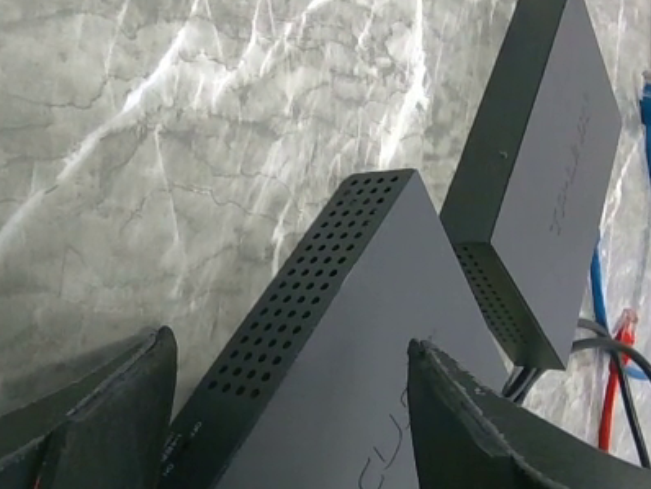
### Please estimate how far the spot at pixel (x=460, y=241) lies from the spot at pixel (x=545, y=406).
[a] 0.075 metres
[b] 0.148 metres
[b]

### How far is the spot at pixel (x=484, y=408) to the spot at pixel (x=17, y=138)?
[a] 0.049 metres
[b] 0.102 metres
[b]

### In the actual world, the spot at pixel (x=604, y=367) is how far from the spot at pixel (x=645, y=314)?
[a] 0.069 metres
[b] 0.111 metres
[b]

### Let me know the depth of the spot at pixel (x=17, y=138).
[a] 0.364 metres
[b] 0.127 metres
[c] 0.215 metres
[b]

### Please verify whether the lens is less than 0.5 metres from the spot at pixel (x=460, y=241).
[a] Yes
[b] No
[a]

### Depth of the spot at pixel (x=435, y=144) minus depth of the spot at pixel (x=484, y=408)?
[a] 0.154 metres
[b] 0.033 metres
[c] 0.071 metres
[a]

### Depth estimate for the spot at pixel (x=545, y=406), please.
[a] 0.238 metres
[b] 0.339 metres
[b]

